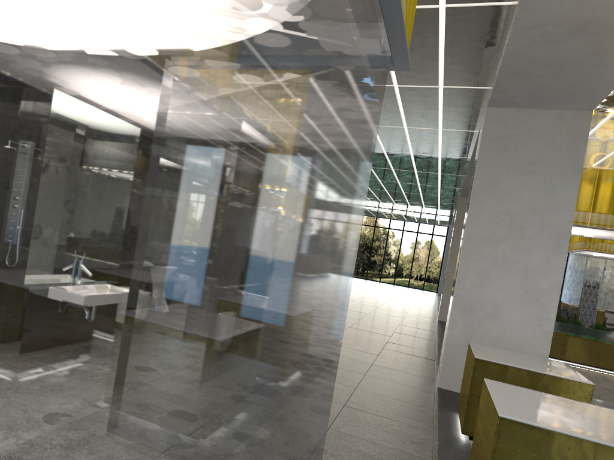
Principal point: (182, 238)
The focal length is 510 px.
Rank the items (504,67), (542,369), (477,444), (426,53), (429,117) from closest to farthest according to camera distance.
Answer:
(477,444) < (542,369) < (504,67) < (426,53) < (429,117)

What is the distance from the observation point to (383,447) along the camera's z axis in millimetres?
6173

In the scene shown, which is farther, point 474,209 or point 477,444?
point 474,209

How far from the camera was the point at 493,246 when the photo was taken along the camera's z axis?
30.9 feet

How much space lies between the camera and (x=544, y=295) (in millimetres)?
9045

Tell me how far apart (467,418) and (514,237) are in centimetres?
412

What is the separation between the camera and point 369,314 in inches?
787

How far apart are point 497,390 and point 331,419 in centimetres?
235

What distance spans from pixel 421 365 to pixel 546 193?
15.0 feet

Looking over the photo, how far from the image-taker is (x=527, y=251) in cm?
919

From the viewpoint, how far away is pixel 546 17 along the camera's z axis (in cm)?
602

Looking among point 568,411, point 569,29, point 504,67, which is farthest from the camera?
point 504,67

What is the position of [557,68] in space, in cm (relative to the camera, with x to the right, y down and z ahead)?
(541, -244, 738)

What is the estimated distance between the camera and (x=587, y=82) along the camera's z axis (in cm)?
769

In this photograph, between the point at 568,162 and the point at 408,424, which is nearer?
the point at 408,424

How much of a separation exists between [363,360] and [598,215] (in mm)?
9832

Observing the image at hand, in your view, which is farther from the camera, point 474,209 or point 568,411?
point 474,209

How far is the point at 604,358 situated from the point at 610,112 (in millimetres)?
8623

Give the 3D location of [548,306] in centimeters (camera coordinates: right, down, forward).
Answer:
(644, 122, 901)

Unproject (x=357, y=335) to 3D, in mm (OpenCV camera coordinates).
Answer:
(4892, 2729, 14335)

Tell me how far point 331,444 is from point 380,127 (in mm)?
10923

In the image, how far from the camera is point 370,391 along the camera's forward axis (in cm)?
862

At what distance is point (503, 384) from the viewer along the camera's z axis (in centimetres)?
535
